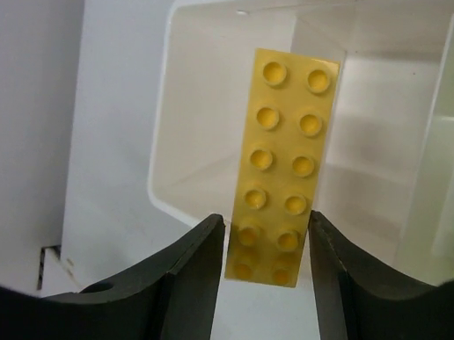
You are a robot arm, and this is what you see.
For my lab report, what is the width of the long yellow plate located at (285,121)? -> My estimate is 3 centimeters.
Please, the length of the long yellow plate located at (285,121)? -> around 9 centimeters
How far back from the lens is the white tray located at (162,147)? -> Estimated at 25 centimeters.
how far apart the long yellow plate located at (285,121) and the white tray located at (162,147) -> Looks like 14 centimeters.
